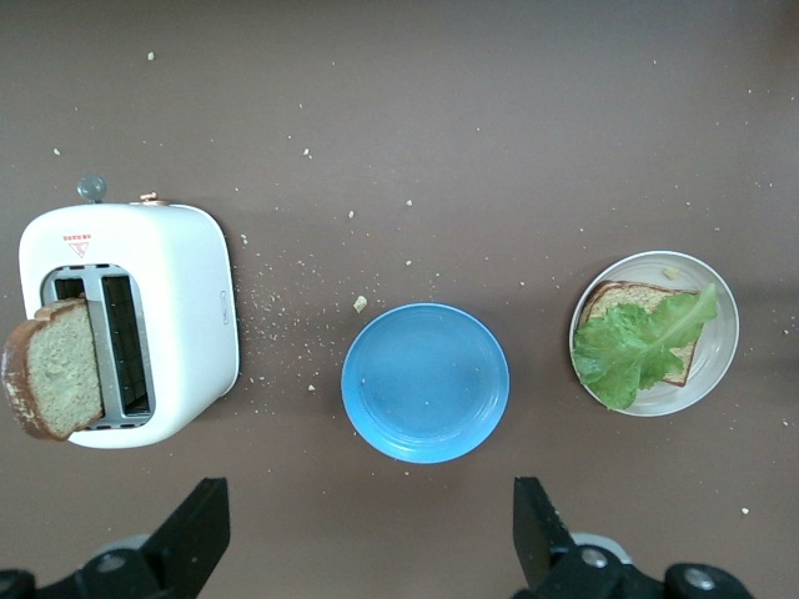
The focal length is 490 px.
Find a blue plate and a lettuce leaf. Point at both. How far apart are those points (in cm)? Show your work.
Blue plate: at (426, 379), depth: about 58.7 cm
Lettuce leaf: at (622, 355), depth: about 54.5 cm
Offset across the image: about 22.2 cm
Depth offset = 58.7 - 54.5 = 4.2 cm
Total distance = sqrt(offset across the image^2 + depth offset^2) = sqrt(22.2^2 + 4.2^2) = 22.6 cm
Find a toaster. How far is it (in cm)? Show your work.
Position in the image: (147, 262)
Edges: (114, 203), (151, 444)
Size in the image = sqrt((151 - 114)^2 + (444 - 203)^2) = 244 px
True size: about 21.5 cm
Distance = focal length * true size / size in the image = 490 * 21.5 / 244 = 43.2 cm
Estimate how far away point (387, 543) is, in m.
0.628
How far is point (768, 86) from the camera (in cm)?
53.4
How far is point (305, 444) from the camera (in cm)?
60.8
